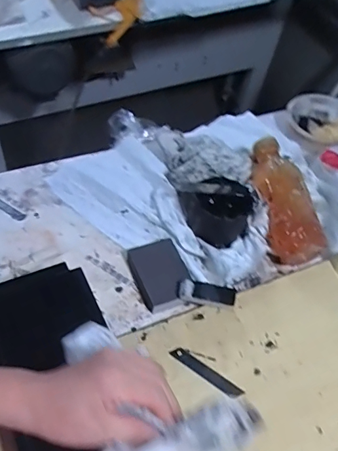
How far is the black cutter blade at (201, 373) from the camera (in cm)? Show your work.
Edge pixels: (174, 349), (240, 396)
True span ≈ 10.3 cm
Span in pixels = sqrt((240 - 174)^2 + (396 - 349)^2) = 81 px
Focal length ≈ 430 px
Distance from the camera = focal length * true span / span in pixels = 430 * 10.3 / 81 = 54.7 cm
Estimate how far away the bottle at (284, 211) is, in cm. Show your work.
Edge pixels: (262, 138), (304, 264)
True span ≈ 20.4 cm
Span in pixels = sqrt((304 - 262)^2 + (264 - 138)^2) = 133 px
Distance from the camera = focal length * true span / span in pixels = 430 * 20.4 / 133 = 66.0 cm
